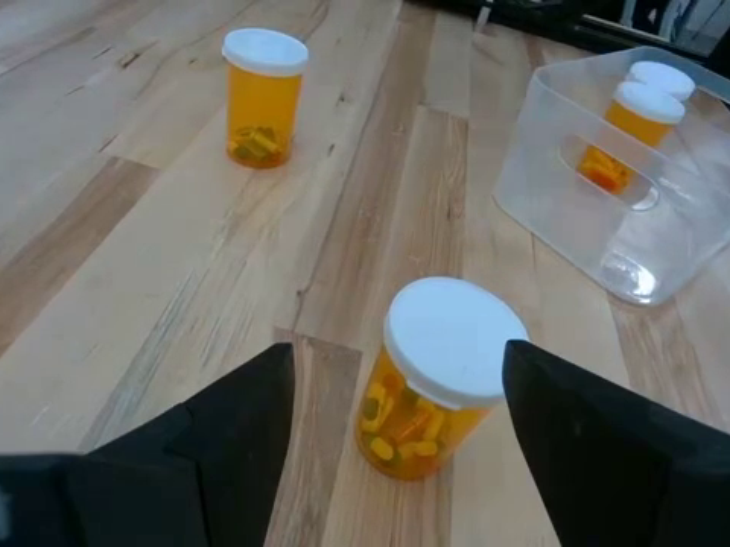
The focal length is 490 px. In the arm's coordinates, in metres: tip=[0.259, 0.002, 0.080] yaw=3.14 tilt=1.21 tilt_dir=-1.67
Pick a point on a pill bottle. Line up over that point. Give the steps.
Pill bottle: at (435, 389)
Spot straight below the gripper: (326, 530)
Error right in the image ~ 0.019 m
Error up in the image ~ 0.016 m
Image right, in the arm's axes = (cos(yaw), sin(yaw)) = (cos(3.14), sin(3.14)) = (-1.000, 0.002)
Image up, in the arm's axes = (-sin(yaw), cos(yaw)) = (-0.002, -1.000)
Move = error right * image right + error up * image up = 0.019 * (-1.000, 0.002) + 0.016 * (-0.002, -1.000) = (-0.019, -0.016) m
Goal = tip + move = (0.259, 0.002) + (-0.019, -0.016) = (0.240, -0.014) m
Length of the move = sqrt((-0.019)**2 + (-0.016)**2) = 0.025 m
Lined up to begin with (within 0.02 m)? 0.025 >= 0.02, so no
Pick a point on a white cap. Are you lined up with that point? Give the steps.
White cap: at (452, 325)
Spot straight below the gripper: (326, 530)
Error right in the image ~ 0.025 m
Error up in the image ~ 0.037 m
Image right, in the arm's axes = (cos(yaw), sin(yaw)) = (cos(3.14), sin(3.14)) = (-1.000, 0.002)
Image up, in the arm's axes = (-sin(yaw), cos(yaw)) = (-0.002, -1.000)
Move = error right * image right + error up * image up = 0.025 * (-1.000, 0.002) + 0.037 * (-0.002, -1.000) = (-0.025, -0.037) m
Goal = tip + move = (0.259, 0.002) + (-0.025, -0.037) = (0.234, -0.035) m
Length of the move = sqrt((-0.025)**2 + (-0.037)**2) = 0.045 m
Lined up (within 0.02 m)? 0.045 >= 0.02, so no
